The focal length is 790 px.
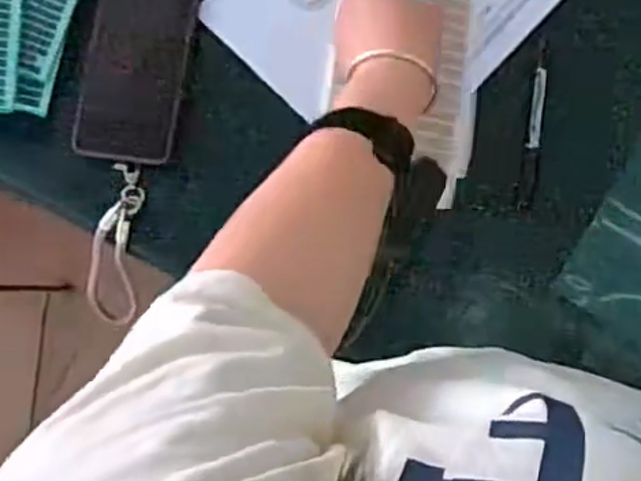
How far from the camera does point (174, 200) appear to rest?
0.652m

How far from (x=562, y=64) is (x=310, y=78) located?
0.205 metres

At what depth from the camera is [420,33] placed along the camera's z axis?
0.555 metres

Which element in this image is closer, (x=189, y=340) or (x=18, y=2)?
(x=189, y=340)

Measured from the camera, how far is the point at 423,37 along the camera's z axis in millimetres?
554

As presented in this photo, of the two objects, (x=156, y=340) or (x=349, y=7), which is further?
(x=349, y=7)

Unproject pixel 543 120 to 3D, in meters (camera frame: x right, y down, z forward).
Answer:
(0.181, -0.097, 0.628)

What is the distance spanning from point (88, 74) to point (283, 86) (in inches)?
5.99

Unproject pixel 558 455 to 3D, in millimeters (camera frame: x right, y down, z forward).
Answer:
(79, 71, 252)

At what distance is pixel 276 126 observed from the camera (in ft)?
2.148

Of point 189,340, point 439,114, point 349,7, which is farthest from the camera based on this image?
point 439,114

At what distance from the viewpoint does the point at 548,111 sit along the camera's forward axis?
2.062 feet

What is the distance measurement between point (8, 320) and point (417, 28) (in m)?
0.884

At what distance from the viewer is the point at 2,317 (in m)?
1.196

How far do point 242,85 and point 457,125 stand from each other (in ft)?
0.585

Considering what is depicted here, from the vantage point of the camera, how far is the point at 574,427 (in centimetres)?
27.3

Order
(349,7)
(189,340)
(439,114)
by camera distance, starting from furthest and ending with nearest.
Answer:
(439,114) → (349,7) → (189,340)

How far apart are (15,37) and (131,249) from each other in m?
0.183

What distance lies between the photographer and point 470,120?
0.621 meters

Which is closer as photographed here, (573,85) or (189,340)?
(189,340)

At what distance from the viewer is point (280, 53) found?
658mm

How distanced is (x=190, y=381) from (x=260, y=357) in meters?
0.034

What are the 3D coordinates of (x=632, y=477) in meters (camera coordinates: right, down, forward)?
(0.103, 0.078, 0.250)
